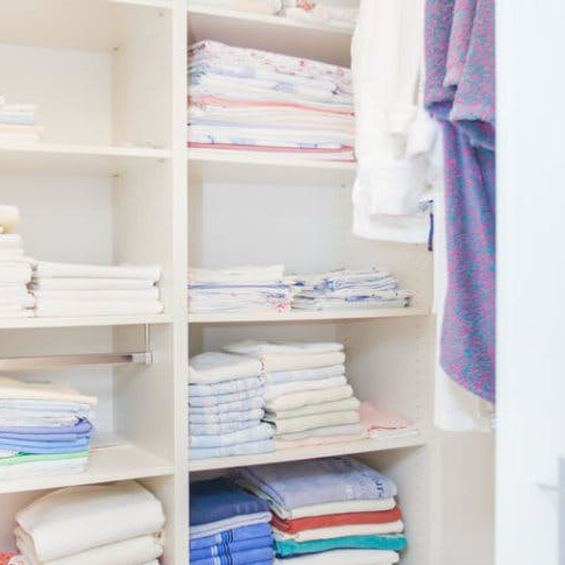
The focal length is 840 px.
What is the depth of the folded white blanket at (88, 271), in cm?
173.2
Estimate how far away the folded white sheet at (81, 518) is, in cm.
175.0
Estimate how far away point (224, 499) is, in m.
1.93
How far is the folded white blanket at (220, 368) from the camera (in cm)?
187.8
